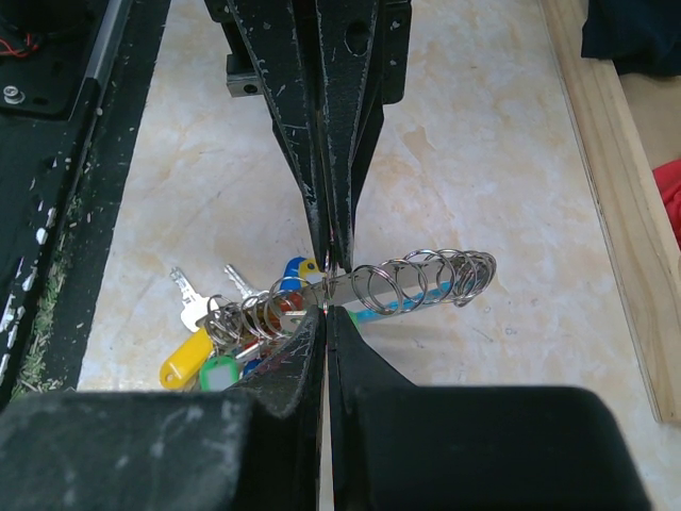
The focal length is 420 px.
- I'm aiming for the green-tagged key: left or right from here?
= left
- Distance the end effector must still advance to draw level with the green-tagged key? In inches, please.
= 0.9
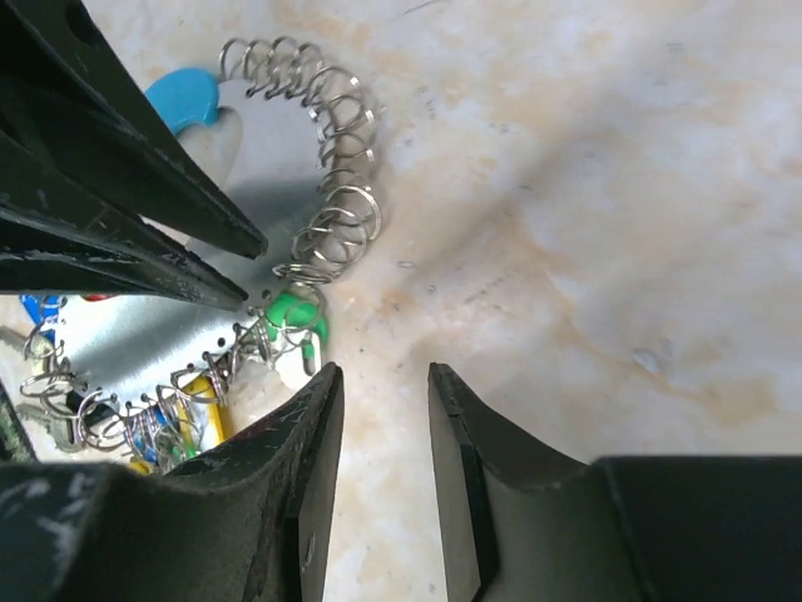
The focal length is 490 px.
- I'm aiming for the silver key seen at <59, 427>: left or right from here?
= left
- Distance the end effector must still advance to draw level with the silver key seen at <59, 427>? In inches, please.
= 1.2
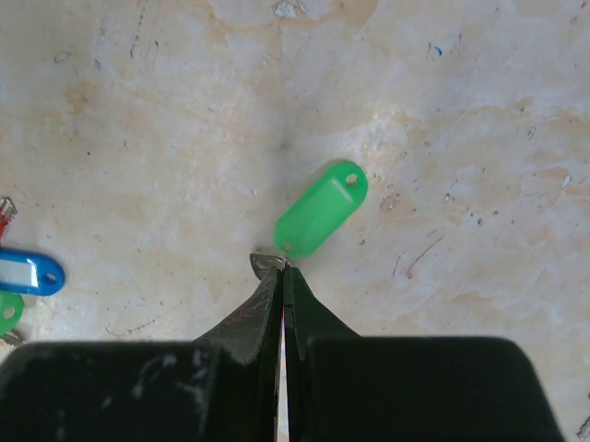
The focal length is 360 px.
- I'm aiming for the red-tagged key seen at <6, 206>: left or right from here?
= left
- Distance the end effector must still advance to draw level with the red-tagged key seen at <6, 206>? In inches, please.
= 1.1
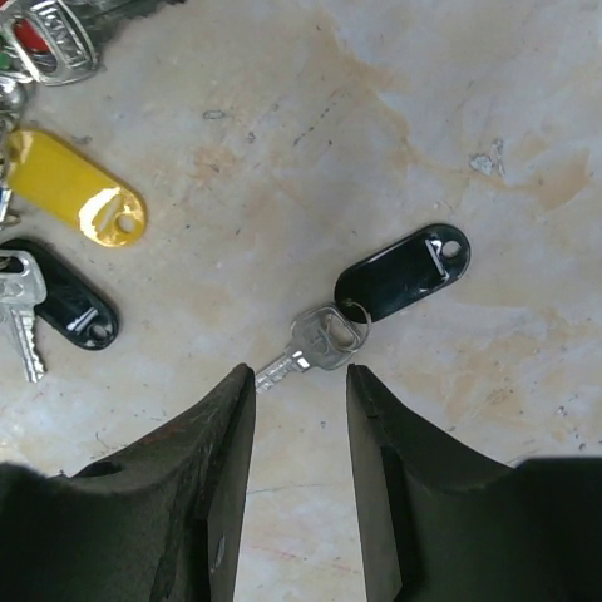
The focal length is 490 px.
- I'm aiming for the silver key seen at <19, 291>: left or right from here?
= left
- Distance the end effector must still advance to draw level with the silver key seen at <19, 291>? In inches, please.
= 1.3
